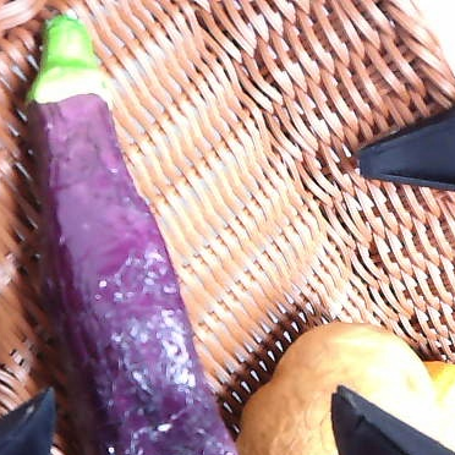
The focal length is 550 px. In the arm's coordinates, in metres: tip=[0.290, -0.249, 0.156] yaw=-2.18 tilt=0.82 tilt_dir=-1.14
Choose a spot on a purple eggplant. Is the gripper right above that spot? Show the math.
Purple eggplant: at (124, 355)
Spot straight below the gripper: (193, 406)
Gap right in the picture ≈ -0.022 m
Gap up in the picture ≈ 0.008 m
Picture right, in the arm's axes = (cos(yaw), sin(yaw)) = (cos(-2.18), sin(-2.18)) = (-0.572, -0.820)
Picture up, in the arm's axes = (-sin(yaw), cos(yaw)) = (0.820, -0.572)
Move = gap right · picture right + gap up · picture up = -0.022 · (-0.572, -0.820) + 0.008 · (0.820, -0.572) = (0.019, 0.013) m
Target = tip + move = (0.290, -0.249) + (0.019, 0.013) = (0.309, -0.236) m
Length of the move = √(0.019² + 0.013²) = 0.023 m
Lined up (within 0.02 m)? 0.023 ≥ 0.02, so no
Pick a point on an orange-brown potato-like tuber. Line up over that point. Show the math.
Orange-brown potato-like tuber: at (295, 426)
Spot straight below the gripper: (193, 406)
Gap right in the picture ≈ 0.031 m
Gap up in the picture ≈ -0.003 m
Picture right, in the arm's axes = (cos(yaw), sin(yaw)) = (cos(-2.18), sin(-2.18)) = (-0.572, -0.820)
Picture up, in the arm's axes = (-sin(yaw), cos(yaw)) = (0.820, -0.572)
Move = gap right · picture right + gap up · picture up = 0.031 · (-0.572, -0.820) + (-0.003) · (0.820, -0.572) = (-0.020, -0.024) m
Target = tip + move = (0.290, -0.249) + (-0.020, -0.024) = (0.270, -0.273) m
Length of the move = √((-0.020)² + (-0.024)²) = 0.031 m
Lined up before the move (within 0.02 m)? 0.031 ≥ 0.02, so no
